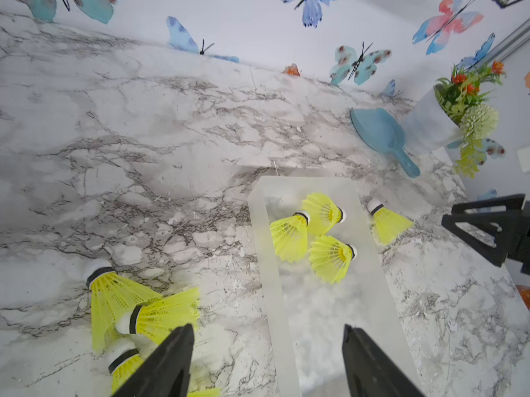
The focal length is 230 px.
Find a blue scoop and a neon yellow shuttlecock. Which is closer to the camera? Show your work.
Blue scoop: at (379, 130), depth ≈ 54.4 cm
Neon yellow shuttlecock: at (332, 254), depth ≈ 33.5 cm
Depths: 33.5 < 54.4
Closer: neon yellow shuttlecock
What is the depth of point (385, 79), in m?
0.597
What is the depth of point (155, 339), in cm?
22.6
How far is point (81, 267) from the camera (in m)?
0.244
